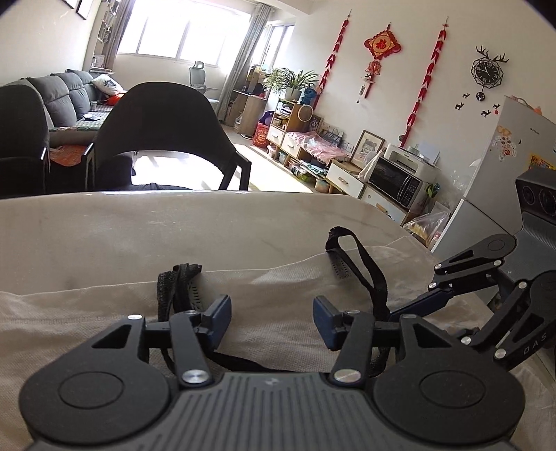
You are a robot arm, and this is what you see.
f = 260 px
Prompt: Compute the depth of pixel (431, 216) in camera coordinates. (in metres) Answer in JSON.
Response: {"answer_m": 1.688}

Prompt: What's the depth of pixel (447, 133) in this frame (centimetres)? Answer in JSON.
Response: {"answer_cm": 171.6}

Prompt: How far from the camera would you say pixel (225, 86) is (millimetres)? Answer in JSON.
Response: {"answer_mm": 4146}

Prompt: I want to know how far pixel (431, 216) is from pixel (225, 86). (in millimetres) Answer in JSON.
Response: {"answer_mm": 4185}

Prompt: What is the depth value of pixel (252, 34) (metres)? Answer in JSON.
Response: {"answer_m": 3.636}

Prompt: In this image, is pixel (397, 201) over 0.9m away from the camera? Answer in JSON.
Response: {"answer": true}

